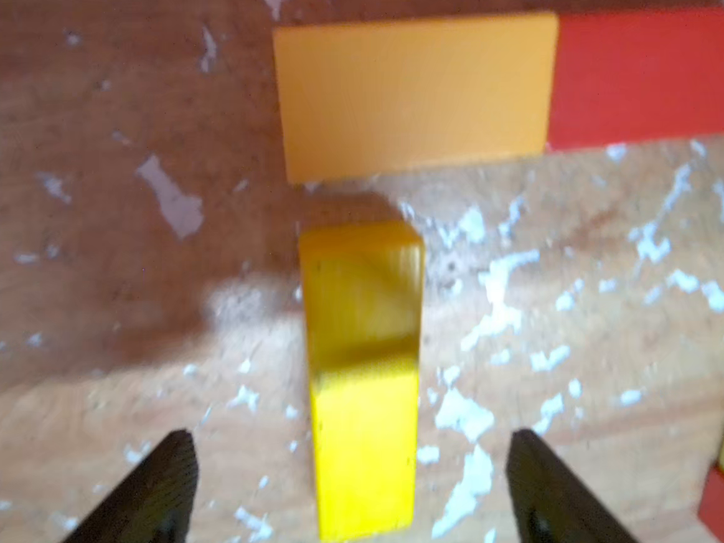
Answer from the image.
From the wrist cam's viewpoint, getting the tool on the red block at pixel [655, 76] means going up.
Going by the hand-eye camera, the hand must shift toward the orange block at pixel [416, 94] up.
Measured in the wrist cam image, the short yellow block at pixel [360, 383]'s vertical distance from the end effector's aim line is 0.3 centimeters up.
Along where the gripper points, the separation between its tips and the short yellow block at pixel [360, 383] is 1.5 centimeters.
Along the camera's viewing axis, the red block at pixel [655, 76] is 9.8 centimeters out.
